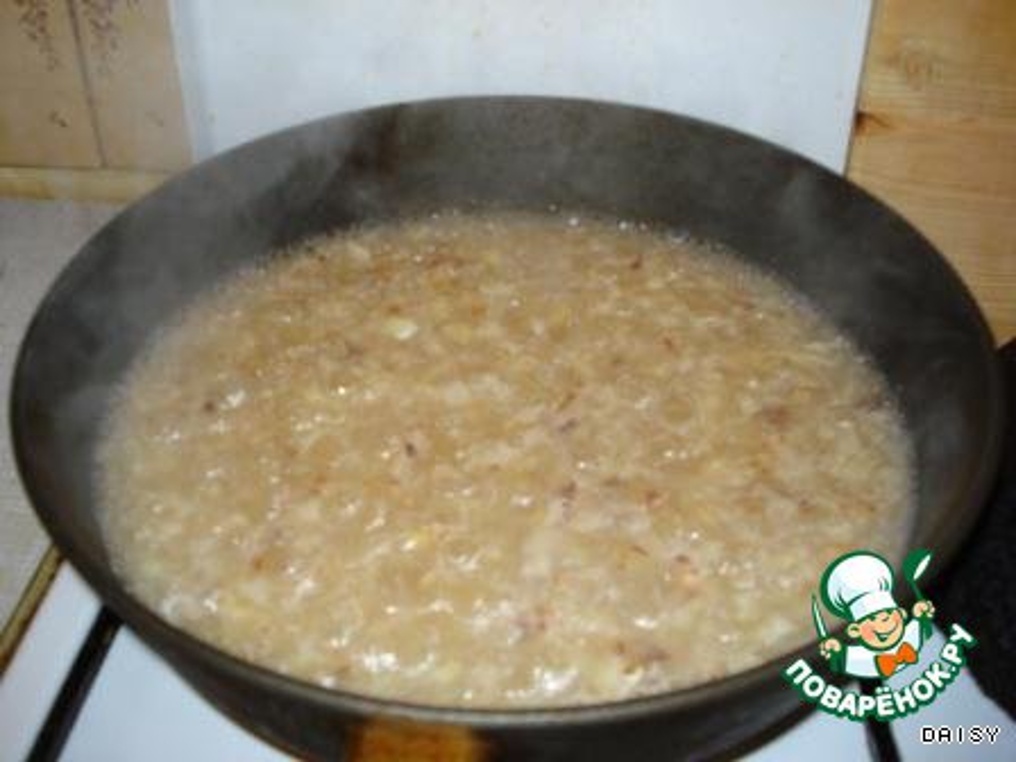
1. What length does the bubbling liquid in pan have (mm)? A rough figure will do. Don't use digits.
Two hundred thirty-five millimetres.
